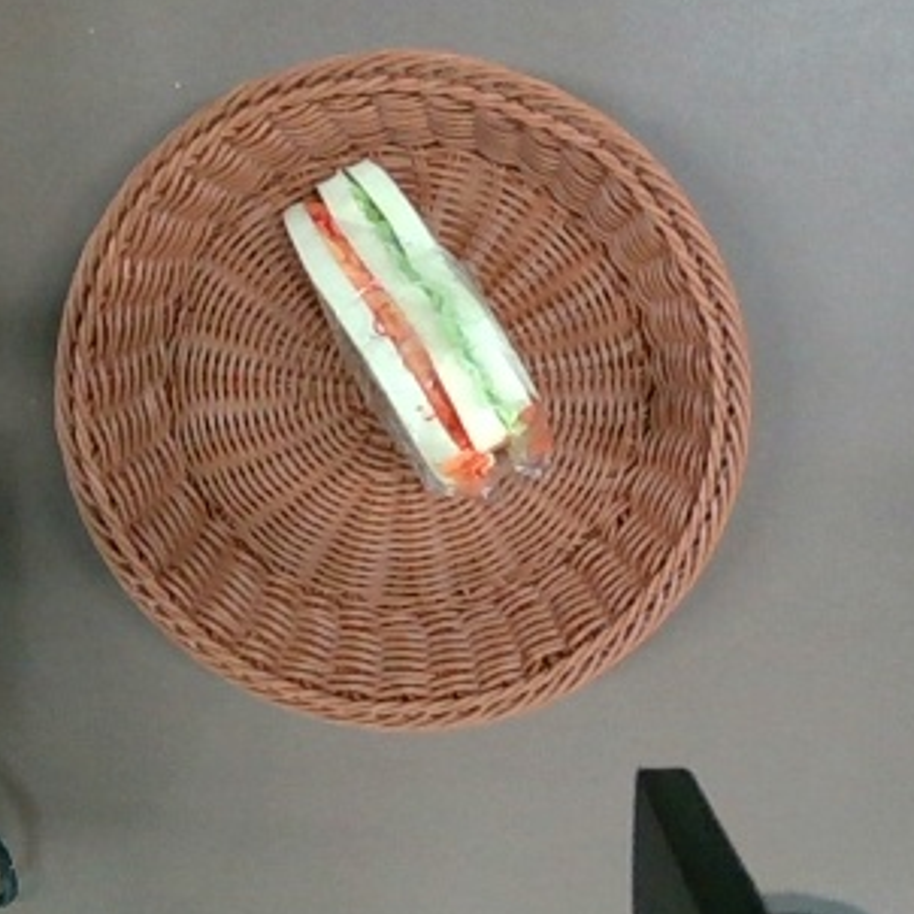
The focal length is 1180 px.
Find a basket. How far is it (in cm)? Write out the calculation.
Location: (216, 525)
Edges: (55, 390), (749, 390)
Apparent span = 749 - 55 = 694 px
Physical span ~ 29.3 cm
Distance = focal length * physical span / apparent span = 1180 * 29.3 / 694 = 49.8 cm
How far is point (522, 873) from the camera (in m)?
0.607
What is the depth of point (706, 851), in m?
0.123
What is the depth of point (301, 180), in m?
0.518
